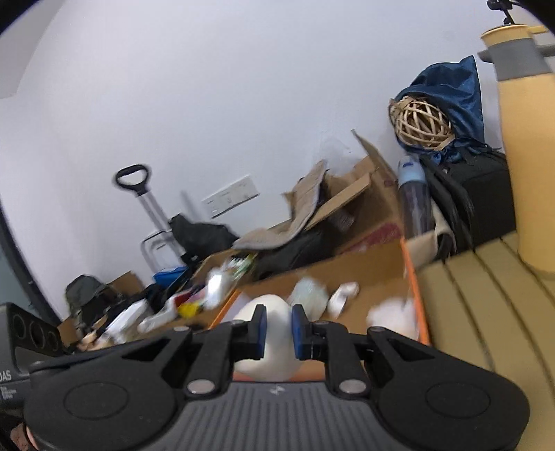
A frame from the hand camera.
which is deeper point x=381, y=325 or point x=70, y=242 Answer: point x=70, y=242
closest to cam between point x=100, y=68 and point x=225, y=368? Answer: point x=225, y=368
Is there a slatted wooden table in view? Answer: Yep.
